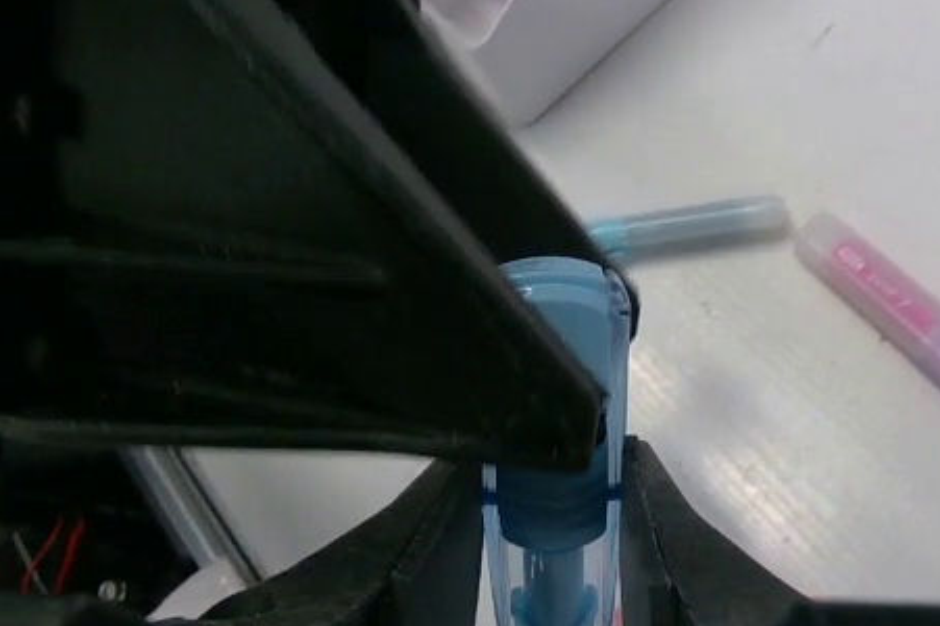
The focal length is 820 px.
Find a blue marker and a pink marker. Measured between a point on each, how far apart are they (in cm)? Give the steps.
Blue marker: pixel (553, 526), depth ≈ 13.6 cm
Pink marker: pixel (936, 341), depth ≈ 33.0 cm
Difference in the image plane ≈ 15.2 cm
Depth difference = 33.0 - 13.6 = 19.4 cm
Distance = sqrt(difference in the image plane^2 + depth difference^2) = sqrt(15.2^2 + 19.4^2) = 24.6 cm
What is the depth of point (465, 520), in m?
0.115
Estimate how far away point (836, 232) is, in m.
0.361
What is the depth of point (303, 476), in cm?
40.5
